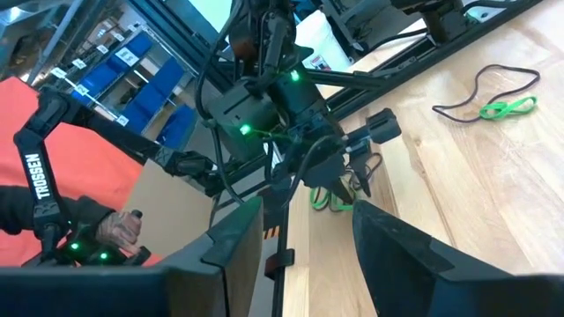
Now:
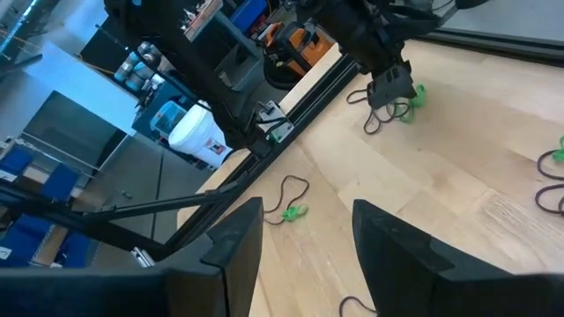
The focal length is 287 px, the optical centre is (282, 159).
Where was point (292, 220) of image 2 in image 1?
[497, 119]
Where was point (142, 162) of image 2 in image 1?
hidden
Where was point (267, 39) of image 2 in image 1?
out of view
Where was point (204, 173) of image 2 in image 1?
hidden
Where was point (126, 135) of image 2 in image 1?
hidden
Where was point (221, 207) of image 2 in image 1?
[365, 97]
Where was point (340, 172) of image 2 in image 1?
out of view
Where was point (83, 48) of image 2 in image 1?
out of view
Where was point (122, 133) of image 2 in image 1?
hidden
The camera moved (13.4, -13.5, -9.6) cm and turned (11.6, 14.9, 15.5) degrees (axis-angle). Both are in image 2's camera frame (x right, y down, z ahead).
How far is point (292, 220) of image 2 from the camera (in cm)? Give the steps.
In image 1: (497, 119)
Lens distortion: small
With the camera's turn undone = (497, 119) rotated by (-11.6, -14.9, -15.5) degrees = (387, 140)
Parallax in x = 387 - 292 = 95 px
Pixels from centre = 387 - 282 = 105 px
Depth = (focal length × move right - pixels from centre × move ahead) / parallax = (287 × 13.4 - 105 × (-9.6)) / 95 = (3845.8 - (-1008)) / 95 = 4853.8 / 95 = 51.1 cm
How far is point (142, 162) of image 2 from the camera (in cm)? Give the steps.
In image 1: hidden, so can't triangulate
Depth ≈ 430.1 cm
